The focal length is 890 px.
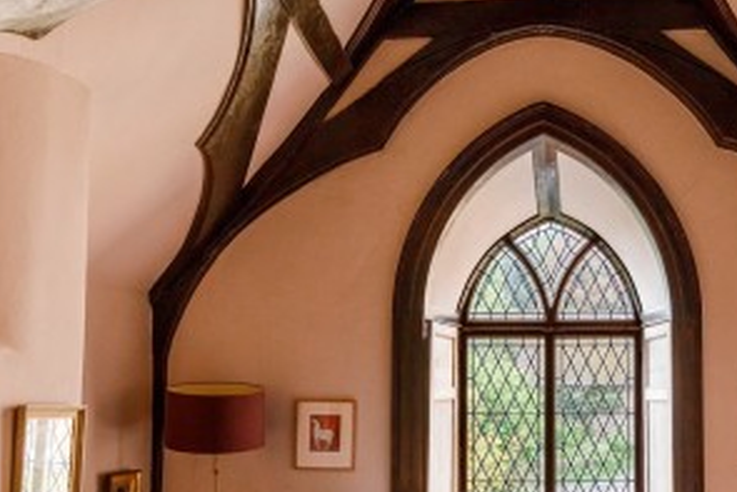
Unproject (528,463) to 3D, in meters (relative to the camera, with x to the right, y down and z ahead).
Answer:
(1.11, 1.52, 6.04)

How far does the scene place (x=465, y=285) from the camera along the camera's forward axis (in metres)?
6.40

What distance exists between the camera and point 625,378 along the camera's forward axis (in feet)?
19.8

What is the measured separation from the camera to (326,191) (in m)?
5.89

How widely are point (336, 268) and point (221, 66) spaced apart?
1658 mm

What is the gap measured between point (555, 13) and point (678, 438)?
2727mm

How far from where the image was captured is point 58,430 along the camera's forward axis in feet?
11.9

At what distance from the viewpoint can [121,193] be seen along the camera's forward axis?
15.7 ft

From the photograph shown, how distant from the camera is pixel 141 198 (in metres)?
4.94

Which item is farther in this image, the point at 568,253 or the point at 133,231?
the point at 568,253

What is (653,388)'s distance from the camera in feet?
18.8

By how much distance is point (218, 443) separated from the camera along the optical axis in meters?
5.15

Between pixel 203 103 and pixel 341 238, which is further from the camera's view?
pixel 341 238

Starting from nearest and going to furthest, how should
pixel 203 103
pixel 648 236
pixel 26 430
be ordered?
pixel 26 430 → pixel 203 103 → pixel 648 236

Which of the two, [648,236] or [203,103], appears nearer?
[203,103]

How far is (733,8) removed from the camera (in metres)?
4.93

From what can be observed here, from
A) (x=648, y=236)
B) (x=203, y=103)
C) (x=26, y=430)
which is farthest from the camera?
(x=648, y=236)

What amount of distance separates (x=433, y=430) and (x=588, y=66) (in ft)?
8.29

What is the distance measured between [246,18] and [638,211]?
8.56 ft

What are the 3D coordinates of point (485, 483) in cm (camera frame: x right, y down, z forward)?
(82, 166, 608)

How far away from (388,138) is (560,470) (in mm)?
2525

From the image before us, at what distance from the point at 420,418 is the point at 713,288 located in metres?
2.00

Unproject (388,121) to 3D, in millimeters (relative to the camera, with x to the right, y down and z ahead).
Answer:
(154, -760, 5768)
